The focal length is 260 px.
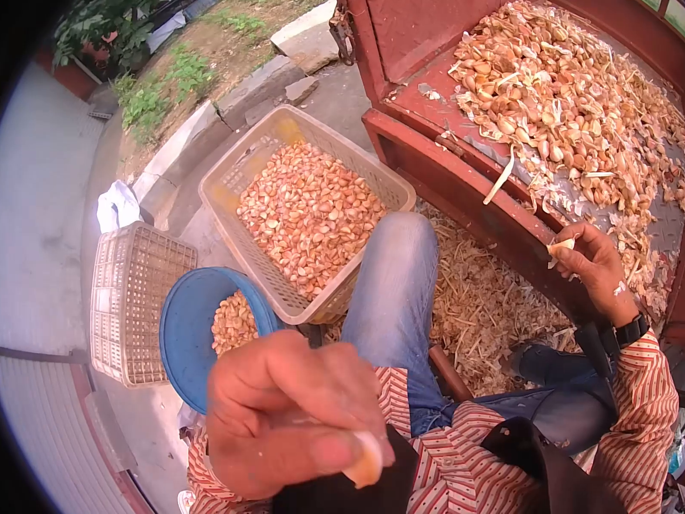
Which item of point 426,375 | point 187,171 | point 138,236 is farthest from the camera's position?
point 187,171

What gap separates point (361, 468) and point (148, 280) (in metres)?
0.989

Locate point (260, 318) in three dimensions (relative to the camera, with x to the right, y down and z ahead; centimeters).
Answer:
(-14.8, 10.7, 44.7)

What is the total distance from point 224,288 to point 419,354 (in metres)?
0.533

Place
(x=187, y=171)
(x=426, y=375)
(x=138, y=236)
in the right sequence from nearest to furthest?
(x=426, y=375) → (x=138, y=236) → (x=187, y=171)

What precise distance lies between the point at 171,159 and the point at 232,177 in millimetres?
679

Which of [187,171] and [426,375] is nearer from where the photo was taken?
[426,375]

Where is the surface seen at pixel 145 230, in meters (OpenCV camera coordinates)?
(-0.717, -0.098, 0.747)

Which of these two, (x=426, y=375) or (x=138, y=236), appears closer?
(x=426, y=375)

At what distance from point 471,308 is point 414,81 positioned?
0.538 meters

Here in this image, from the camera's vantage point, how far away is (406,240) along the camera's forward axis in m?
0.383

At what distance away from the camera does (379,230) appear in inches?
16.06

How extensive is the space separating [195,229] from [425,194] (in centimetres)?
97.5

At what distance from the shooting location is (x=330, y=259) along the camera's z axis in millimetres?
683

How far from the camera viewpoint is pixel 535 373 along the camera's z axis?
440mm

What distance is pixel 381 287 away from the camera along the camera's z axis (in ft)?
1.229

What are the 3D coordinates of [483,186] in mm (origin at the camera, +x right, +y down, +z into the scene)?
(187, -98, 310)

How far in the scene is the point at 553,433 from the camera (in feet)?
0.690

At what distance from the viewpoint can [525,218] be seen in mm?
290

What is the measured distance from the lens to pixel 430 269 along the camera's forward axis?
393 millimetres

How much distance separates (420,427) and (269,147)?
860mm

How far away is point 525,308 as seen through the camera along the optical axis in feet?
1.768
